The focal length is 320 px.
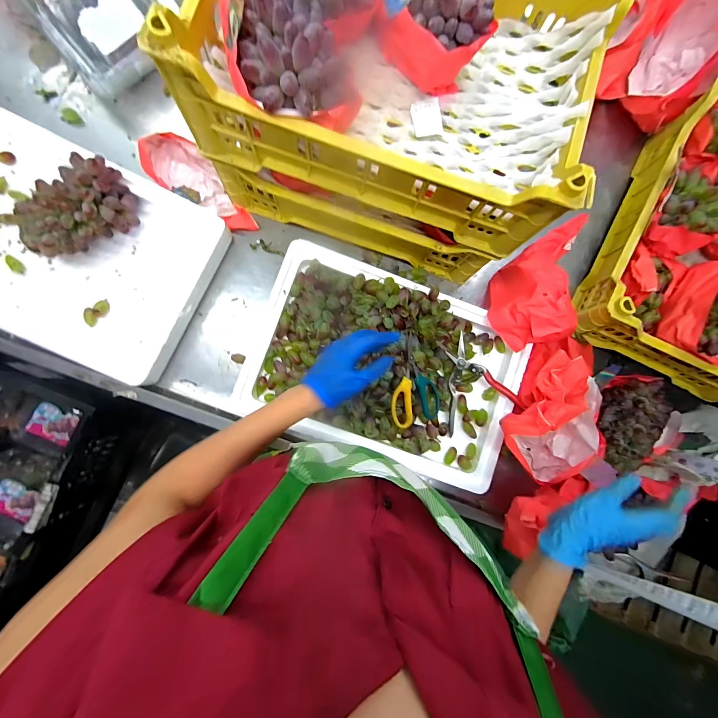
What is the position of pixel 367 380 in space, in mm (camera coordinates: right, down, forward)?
(14, 34, 509)

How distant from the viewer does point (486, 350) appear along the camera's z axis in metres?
0.58

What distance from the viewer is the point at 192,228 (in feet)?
1.70

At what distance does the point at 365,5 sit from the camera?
36.6 cm

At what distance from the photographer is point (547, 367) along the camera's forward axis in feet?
1.72

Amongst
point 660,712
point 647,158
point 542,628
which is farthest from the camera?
point 660,712

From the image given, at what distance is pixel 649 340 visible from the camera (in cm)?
50.3

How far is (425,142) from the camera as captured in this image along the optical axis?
1.363 ft

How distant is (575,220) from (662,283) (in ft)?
0.56

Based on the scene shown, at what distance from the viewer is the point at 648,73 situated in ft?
1.95

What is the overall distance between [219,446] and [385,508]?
0.650ft

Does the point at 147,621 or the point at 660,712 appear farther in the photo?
the point at 660,712

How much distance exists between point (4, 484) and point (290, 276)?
0.67 m

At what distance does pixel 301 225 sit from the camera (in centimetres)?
56.4

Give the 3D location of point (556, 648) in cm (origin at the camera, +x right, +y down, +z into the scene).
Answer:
(51.9, 76.0, 83.5)

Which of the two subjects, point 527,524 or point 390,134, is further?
point 527,524

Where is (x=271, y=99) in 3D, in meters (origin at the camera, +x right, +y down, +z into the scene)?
(-0.087, -0.258, 0.316)

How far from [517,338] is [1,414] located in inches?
39.88

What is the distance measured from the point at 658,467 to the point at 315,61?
2.621 ft

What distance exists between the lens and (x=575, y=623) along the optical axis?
82.5 centimetres

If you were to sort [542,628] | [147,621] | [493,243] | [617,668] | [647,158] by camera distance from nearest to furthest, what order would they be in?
[147,621]
[542,628]
[493,243]
[647,158]
[617,668]

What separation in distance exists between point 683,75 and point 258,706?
3.206ft

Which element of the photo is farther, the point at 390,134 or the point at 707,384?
the point at 707,384
